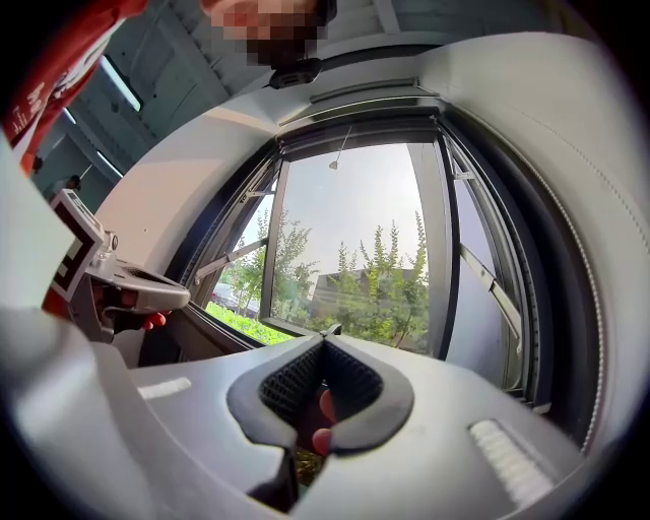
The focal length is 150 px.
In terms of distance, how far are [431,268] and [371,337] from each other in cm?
29.4

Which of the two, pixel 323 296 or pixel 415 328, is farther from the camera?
pixel 323 296

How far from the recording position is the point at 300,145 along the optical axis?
59.5 cm

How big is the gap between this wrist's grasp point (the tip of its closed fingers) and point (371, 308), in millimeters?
423

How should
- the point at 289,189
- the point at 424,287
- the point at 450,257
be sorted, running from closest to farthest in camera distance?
the point at 450,257 → the point at 424,287 → the point at 289,189

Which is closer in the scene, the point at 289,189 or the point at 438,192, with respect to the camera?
the point at 438,192

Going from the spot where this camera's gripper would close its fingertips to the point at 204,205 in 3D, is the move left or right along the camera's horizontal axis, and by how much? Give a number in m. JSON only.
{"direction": "left", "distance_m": 0.359}

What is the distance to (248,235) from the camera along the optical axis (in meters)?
0.559

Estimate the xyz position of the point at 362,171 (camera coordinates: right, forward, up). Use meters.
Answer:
(0.148, 0.535, 0.343)

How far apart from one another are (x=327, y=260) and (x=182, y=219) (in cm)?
47.9

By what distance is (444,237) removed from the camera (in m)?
0.410

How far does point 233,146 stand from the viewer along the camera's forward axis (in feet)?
1.426

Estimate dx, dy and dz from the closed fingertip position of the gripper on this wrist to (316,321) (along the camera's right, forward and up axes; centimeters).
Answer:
(-2.0, 44.7, -17.6)

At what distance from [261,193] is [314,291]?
0.449 metres

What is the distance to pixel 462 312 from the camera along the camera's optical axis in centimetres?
31.6

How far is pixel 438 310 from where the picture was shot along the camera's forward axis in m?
0.382

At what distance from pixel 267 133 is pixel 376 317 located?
0.885 meters

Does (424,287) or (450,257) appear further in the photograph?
(424,287)

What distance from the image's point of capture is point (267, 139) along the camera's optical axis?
57.9 centimetres

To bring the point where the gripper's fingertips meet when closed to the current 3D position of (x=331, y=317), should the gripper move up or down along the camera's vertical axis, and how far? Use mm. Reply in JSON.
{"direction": "down", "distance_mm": 152}

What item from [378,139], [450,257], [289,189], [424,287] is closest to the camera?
[450,257]

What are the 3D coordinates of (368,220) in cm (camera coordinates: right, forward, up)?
(15.5, 51.4, 13.7)

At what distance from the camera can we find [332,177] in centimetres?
58.0

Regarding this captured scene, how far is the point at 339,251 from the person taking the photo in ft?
1.784

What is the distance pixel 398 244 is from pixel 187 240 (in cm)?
63.9

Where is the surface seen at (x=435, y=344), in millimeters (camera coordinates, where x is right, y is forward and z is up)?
(331, 364, -250)

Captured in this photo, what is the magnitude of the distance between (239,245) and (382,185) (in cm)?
56.3
